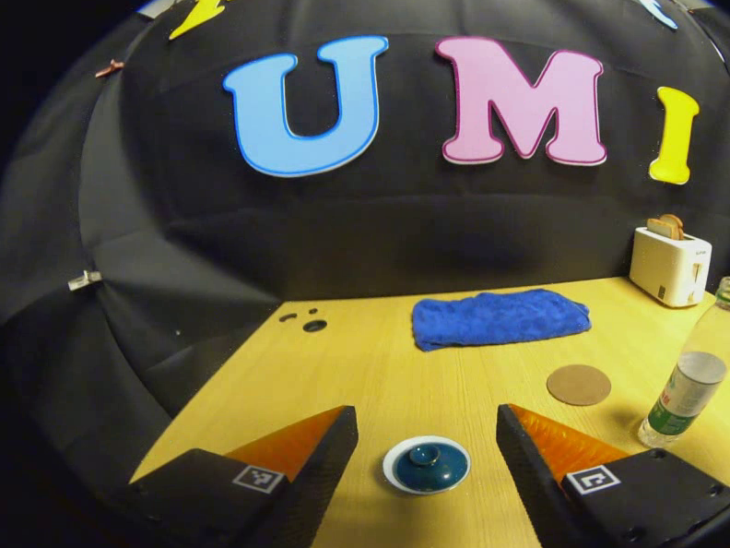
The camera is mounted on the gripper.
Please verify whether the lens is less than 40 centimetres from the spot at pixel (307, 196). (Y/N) N
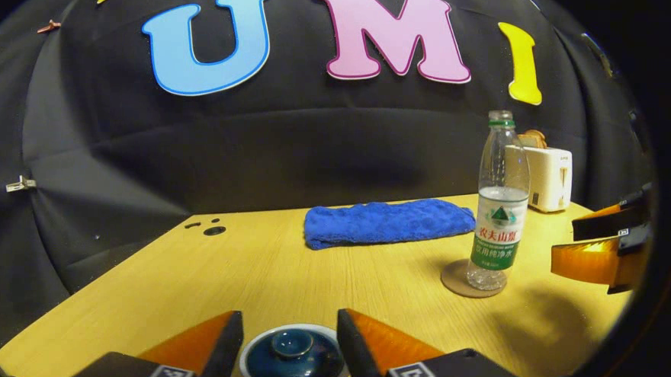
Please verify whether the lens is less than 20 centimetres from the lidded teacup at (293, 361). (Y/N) Y
